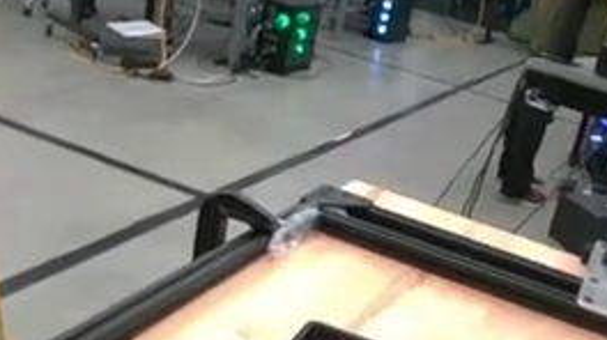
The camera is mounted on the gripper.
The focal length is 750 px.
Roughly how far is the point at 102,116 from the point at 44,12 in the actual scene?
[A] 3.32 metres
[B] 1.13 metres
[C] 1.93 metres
C
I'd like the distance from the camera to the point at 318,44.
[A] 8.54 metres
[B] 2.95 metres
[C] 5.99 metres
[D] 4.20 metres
C
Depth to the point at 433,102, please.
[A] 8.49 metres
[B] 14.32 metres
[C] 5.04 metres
C
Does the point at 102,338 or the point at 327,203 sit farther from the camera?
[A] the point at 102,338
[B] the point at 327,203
B
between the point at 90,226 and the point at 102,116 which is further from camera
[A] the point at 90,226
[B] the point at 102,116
B
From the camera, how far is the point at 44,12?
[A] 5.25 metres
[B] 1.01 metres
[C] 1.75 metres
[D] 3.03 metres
A
